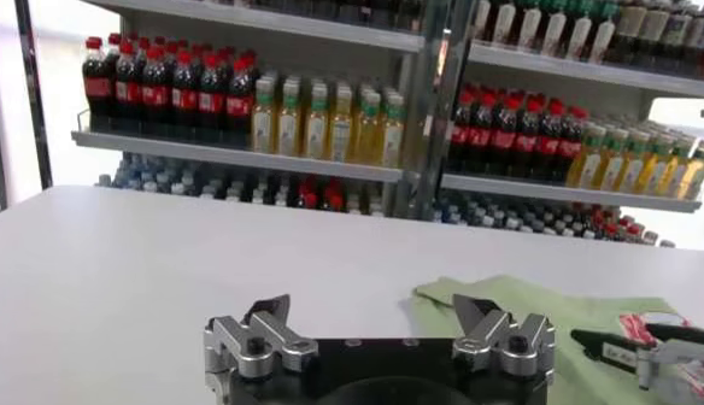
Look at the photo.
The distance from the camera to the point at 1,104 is 1594 millimetres.
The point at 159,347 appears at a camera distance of 316 millimetres.
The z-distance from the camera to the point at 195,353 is 317 millimetres.
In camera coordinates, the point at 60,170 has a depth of 1664 millimetres.
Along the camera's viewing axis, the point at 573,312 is 445 millimetres out.
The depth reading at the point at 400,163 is 1143 millimetres.
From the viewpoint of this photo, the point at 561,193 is 1198 millimetres away.
